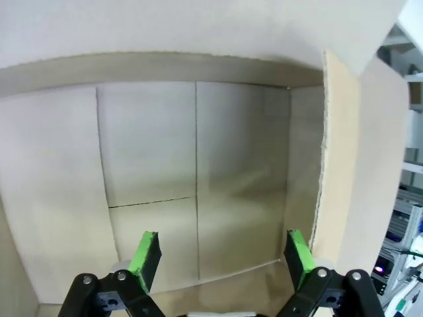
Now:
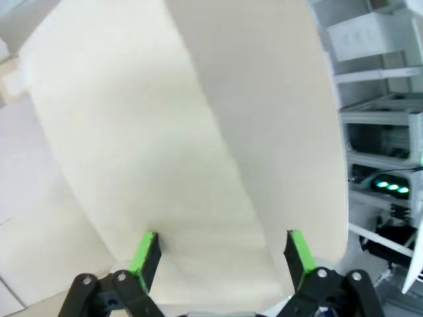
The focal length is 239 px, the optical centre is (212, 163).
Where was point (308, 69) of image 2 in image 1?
[394, 157]
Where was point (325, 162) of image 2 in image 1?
[380, 224]
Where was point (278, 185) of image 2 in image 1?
[358, 230]
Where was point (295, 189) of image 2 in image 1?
[362, 237]
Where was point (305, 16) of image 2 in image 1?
[402, 120]
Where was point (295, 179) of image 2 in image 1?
[365, 229]
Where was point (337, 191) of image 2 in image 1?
[376, 247]
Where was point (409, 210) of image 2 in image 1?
[385, 285]
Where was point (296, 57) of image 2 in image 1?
[392, 147]
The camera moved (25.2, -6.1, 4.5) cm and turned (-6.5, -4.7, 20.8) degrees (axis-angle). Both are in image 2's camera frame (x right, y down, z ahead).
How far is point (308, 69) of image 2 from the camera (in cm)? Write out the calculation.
Match in image 1: (394, 157)
Lens distortion: too large to triangulate
Depth by eye ≈ 33.7 cm
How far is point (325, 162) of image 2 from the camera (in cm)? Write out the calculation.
Match in image 1: (380, 224)
Lens distortion: too large to triangulate
Depth by eye ≈ 37.4 cm
